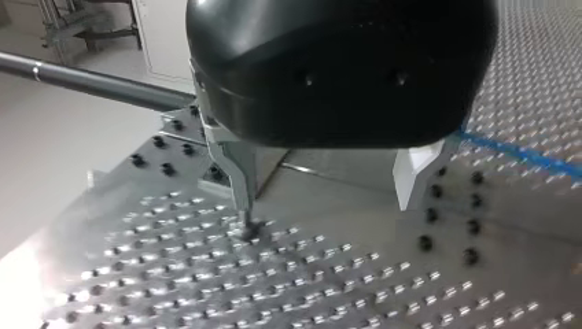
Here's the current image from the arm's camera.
Operator: Estimate depth: pixel (41, 309). Roughly is fine.
Robot: approximately 0.25 metres
Operator: For this image, is pixel (151, 48) less than 3 metres away from the camera? Return a boolean.
Robot: true
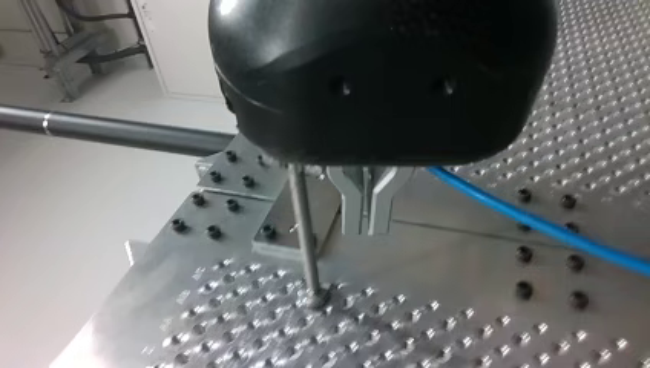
Operator: Estimate depth: pixel (100, 91). Roughly is fine.
Robot: approximately 2.05 metres
Operator: For this image, is pixel (54, 310) less than 0.6 metres away from the camera? Return a boolean.
Robot: false
